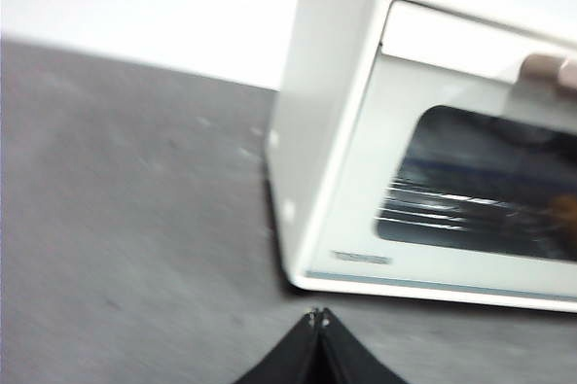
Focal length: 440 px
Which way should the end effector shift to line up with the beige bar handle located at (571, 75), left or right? right
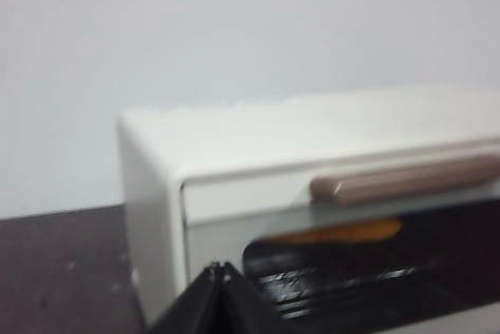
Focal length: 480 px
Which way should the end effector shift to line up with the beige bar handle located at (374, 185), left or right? right
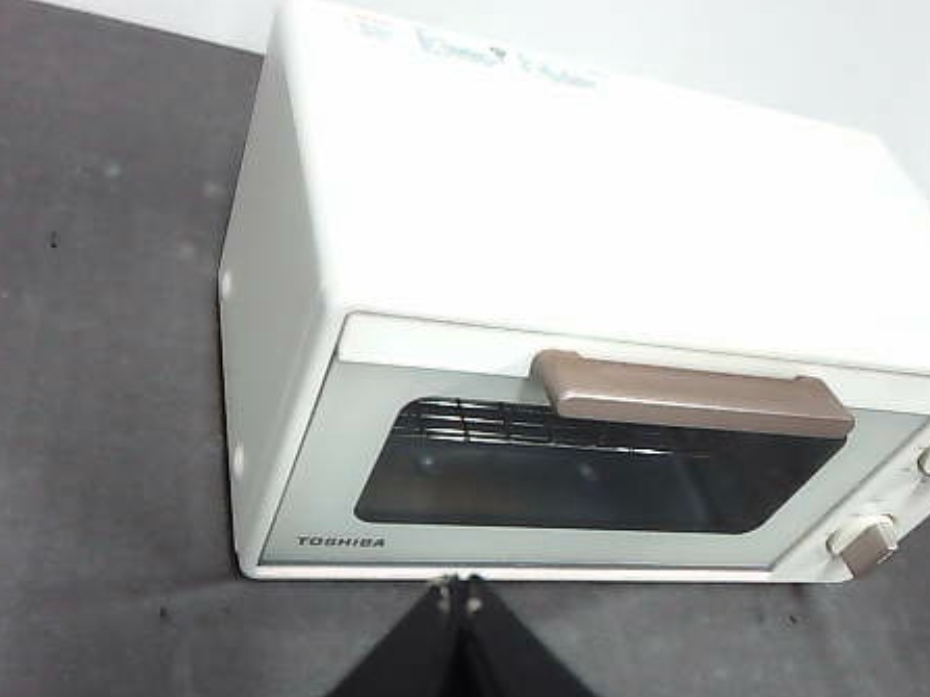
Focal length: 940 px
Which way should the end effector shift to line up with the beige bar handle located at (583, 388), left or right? right
